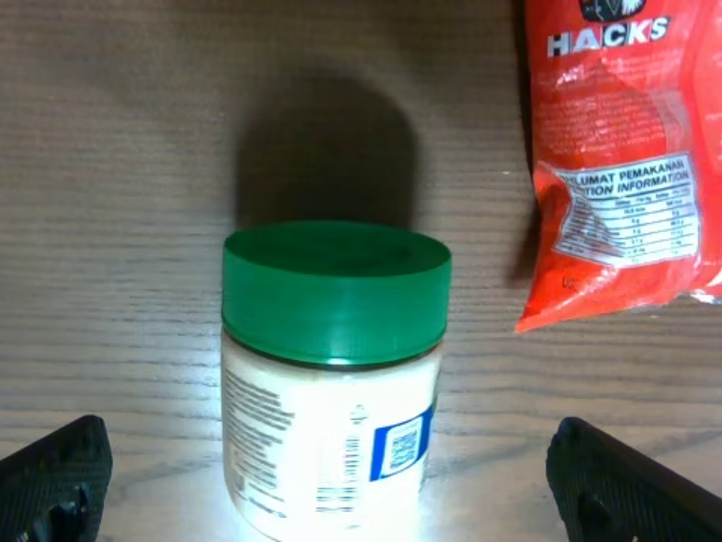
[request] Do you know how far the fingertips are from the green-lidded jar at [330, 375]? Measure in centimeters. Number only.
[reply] 2.4
